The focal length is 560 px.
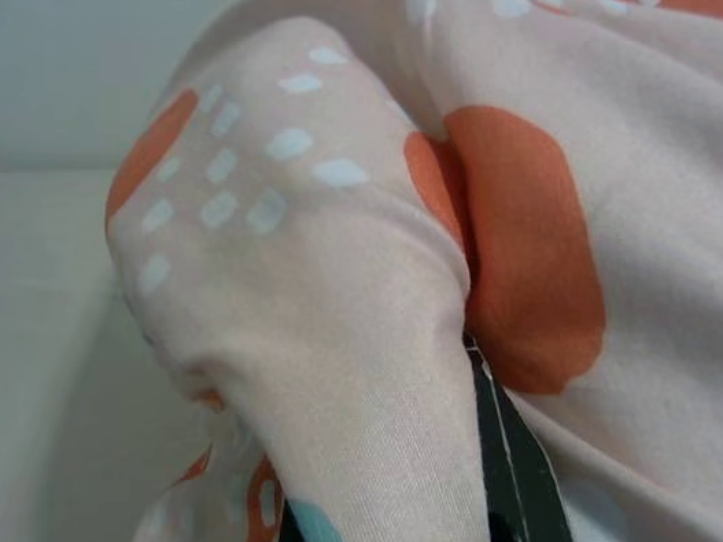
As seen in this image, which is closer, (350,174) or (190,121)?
(350,174)

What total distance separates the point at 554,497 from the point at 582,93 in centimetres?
6.8

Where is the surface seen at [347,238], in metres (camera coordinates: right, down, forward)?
(-0.002, -0.005, 0.086)

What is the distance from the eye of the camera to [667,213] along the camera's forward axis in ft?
0.280

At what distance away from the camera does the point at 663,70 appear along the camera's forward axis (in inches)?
3.90

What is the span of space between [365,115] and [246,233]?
0.105ft

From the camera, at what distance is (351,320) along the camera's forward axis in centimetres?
7.6

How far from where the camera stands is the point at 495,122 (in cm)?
9.7

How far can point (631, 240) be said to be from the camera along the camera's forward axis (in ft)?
0.275

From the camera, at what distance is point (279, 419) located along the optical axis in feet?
0.229

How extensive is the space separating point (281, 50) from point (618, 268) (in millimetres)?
85

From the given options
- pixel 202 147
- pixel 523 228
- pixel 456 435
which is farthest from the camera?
pixel 202 147

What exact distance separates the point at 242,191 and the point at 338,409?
0.181ft

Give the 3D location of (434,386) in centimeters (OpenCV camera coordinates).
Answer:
(0.9, 1.5, 7.1)

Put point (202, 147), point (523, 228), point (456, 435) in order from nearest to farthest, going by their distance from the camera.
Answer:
point (456, 435) < point (523, 228) < point (202, 147)

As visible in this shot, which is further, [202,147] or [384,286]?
[202,147]

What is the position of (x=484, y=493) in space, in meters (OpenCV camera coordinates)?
(0.014, 0.026, 0.065)

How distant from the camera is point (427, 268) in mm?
84

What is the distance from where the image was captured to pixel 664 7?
4.59 inches

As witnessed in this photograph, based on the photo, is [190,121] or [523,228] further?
[190,121]

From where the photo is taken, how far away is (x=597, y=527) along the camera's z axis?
0.078 metres

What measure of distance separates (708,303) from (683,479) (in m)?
0.025

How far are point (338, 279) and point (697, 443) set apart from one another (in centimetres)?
5.5
